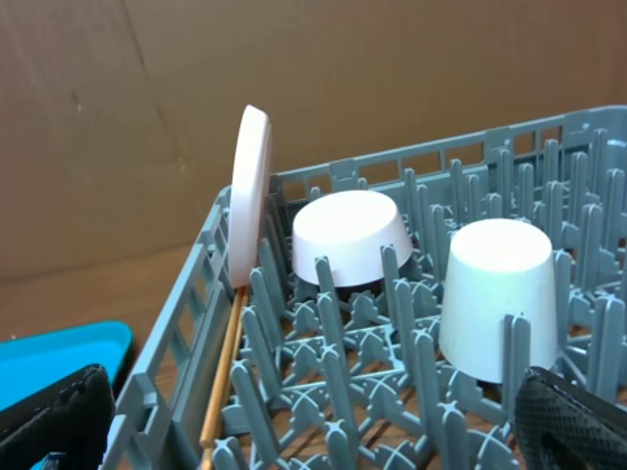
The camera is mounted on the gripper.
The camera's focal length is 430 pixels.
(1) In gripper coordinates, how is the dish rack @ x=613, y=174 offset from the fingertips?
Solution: The hand-frame displacement from the fingertips to the dish rack @ x=613, y=174 is 11.5 inches to the right, 1.8 inches down and 12.9 inches forward.
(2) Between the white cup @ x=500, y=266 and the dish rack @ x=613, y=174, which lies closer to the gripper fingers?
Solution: Of the white cup @ x=500, y=266 and the dish rack, the one the claw is nearest to is the white cup.
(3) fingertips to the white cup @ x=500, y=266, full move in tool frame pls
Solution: Measured from the fingertips in the tool frame, the white cup @ x=500, y=266 lies 4.1 inches to the right, 1.7 inches down and 5.4 inches forward.
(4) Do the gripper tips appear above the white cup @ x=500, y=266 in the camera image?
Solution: No.
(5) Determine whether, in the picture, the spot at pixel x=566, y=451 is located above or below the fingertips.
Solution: In the picture, the spot at pixel x=566, y=451 is below the fingertips.
